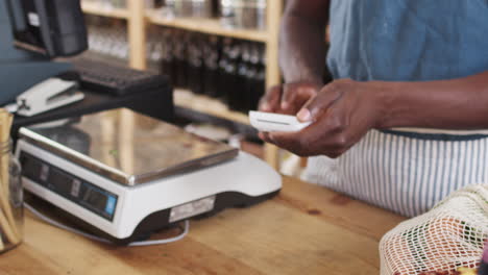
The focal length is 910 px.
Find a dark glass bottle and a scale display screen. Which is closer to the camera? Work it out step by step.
Dark glass bottle: at (233, 75), depth ≈ 296.2 cm
Scale display screen: at (69, 186), depth ≈ 160.1 cm
Compare the depths: 160.1 < 296.2
Closer: scale display screen
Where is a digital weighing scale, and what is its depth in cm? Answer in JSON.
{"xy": [137, 172], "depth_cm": 153.6}
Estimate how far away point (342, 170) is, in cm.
176.8
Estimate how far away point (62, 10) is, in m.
1.818
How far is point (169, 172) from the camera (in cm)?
156.6
